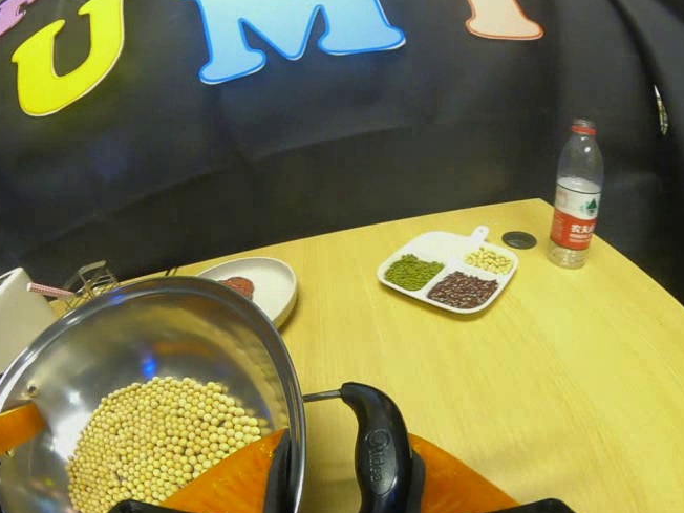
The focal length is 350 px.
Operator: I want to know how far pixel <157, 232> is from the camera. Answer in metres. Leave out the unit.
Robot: 0.602
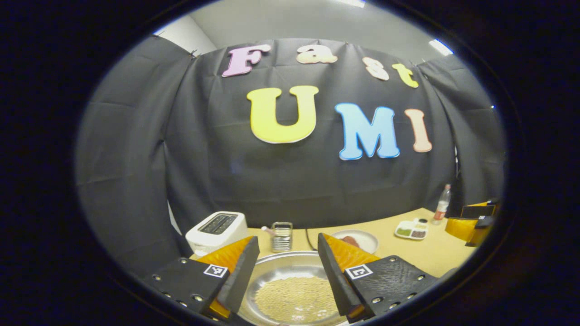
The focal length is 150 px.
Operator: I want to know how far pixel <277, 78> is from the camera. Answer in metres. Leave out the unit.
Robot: 0.626
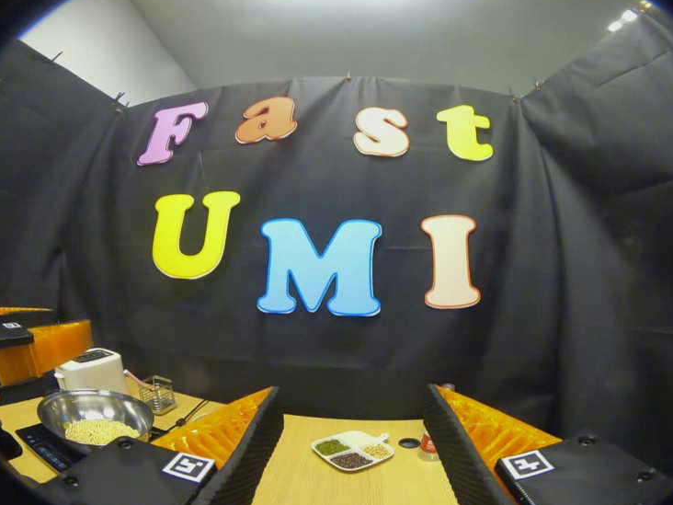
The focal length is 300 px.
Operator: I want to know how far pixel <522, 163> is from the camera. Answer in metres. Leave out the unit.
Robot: 0.824
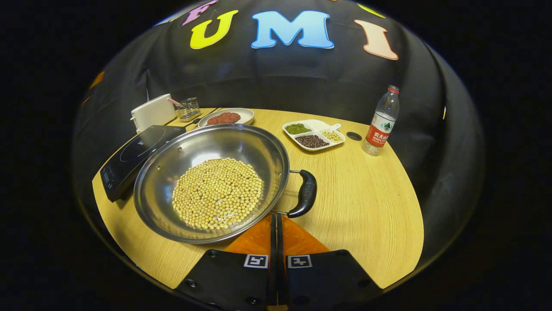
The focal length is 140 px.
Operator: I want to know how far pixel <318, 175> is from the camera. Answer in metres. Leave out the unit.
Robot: 0.283
